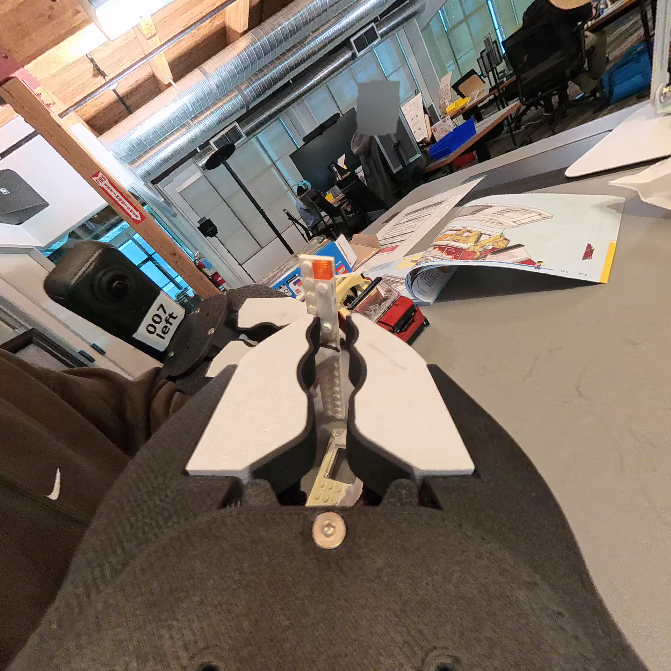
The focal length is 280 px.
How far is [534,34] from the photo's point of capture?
2.71 m

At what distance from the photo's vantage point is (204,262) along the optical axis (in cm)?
285.4

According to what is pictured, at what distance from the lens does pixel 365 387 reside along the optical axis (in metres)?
0.09

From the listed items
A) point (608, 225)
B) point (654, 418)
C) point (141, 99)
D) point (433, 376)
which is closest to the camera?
point (433, 376)

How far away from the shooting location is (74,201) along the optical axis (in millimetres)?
3373

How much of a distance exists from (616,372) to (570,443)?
0.05 m

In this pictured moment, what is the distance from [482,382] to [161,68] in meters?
5.17

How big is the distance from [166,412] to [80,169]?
122.73 inches

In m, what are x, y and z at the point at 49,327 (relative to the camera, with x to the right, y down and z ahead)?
(-2.597, -0.075, 2.559)

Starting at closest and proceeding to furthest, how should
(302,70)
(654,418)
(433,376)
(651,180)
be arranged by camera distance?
(433,376), (654,418), (651,180), (302,70)

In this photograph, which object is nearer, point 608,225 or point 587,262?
point 587,262

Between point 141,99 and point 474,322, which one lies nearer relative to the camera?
point 474,322

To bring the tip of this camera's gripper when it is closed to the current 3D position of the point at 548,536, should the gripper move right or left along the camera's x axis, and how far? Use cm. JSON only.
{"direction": "right", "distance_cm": 4.1}

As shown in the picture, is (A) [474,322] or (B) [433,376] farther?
(A) [474,322]

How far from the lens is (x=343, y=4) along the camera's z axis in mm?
4144

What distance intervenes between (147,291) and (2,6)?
11.854ft

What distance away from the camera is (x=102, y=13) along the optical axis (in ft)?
5.85

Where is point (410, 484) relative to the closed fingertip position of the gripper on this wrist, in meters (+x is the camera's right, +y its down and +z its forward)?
(0.017, 0.040, -0.084)

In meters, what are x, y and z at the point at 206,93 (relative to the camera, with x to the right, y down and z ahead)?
(-1.766, -3.315, 3.850)

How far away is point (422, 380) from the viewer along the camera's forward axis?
0.09 m

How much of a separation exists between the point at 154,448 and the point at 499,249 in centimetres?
27.9

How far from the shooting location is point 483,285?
10.99 inches

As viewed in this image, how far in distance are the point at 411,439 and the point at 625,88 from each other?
14.268 feet

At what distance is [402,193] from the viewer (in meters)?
2.28

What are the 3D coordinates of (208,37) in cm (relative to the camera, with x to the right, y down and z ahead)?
(-173.6, -406.0, 383.7)

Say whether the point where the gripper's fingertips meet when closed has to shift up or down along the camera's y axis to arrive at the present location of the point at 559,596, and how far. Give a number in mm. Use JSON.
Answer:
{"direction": "down", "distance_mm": 50}

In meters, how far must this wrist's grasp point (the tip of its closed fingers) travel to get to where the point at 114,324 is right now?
0.15
